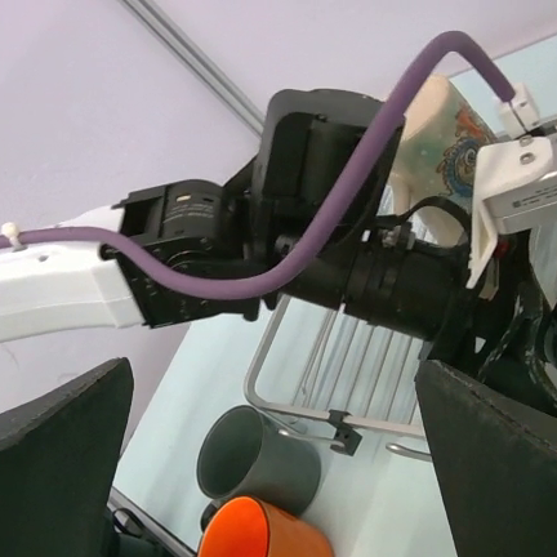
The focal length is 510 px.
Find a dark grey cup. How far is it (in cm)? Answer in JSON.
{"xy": [281, 463], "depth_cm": 45.1}
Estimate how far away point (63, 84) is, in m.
0.80
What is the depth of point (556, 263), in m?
0.43
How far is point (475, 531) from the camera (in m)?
0.11
